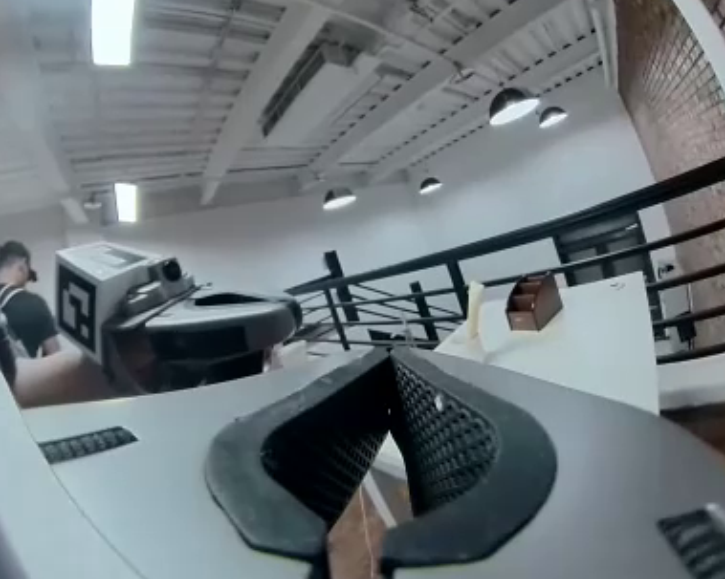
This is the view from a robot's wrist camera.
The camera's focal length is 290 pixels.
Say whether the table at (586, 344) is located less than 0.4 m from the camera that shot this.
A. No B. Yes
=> A
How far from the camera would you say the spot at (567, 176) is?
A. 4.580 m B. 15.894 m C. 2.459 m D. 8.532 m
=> A
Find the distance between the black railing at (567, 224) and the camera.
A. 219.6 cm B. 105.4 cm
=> B
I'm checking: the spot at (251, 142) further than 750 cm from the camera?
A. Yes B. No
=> B
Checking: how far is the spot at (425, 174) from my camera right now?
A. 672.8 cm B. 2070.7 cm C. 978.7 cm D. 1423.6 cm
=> A
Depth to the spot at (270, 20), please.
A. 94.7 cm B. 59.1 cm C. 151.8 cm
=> C
